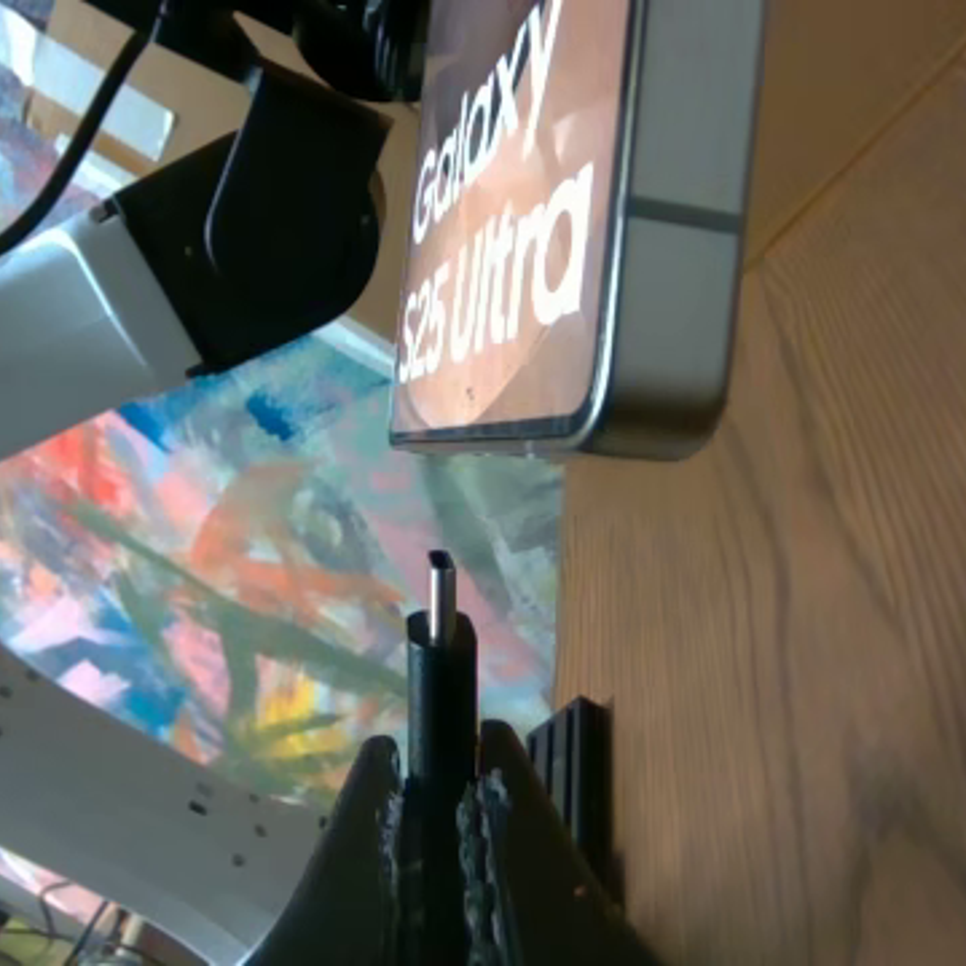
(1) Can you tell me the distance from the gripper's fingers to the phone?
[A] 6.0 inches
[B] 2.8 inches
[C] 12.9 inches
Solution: B
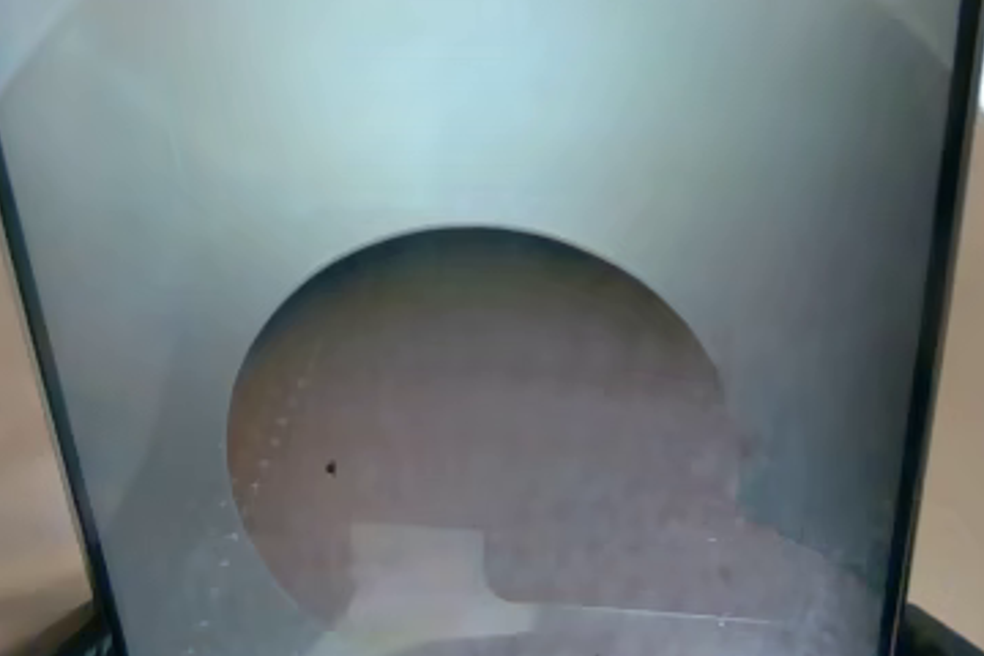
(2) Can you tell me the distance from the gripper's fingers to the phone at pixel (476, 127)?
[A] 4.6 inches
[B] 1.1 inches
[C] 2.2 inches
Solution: C
